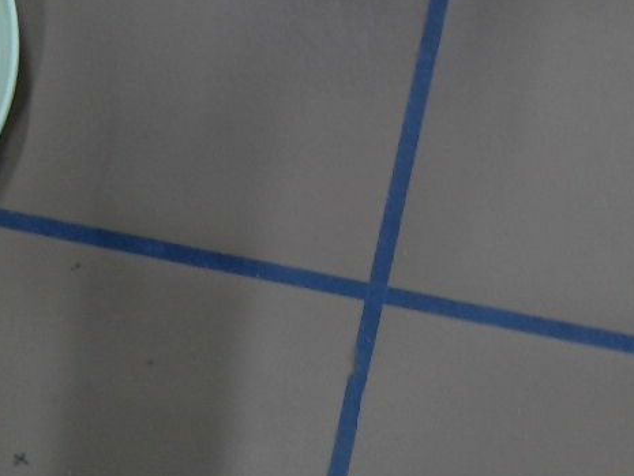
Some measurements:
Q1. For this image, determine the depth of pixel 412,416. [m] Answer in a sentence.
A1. It's about 0.339 m away.

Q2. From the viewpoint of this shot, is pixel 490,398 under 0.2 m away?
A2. No.

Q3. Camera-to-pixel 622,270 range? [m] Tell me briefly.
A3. About 0.340 m from the camera.

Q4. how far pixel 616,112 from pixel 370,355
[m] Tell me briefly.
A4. About 0.185 m, straight-line.

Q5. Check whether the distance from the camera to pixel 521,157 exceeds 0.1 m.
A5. Yes.

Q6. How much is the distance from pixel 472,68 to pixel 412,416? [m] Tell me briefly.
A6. Approximately 0.188 m.

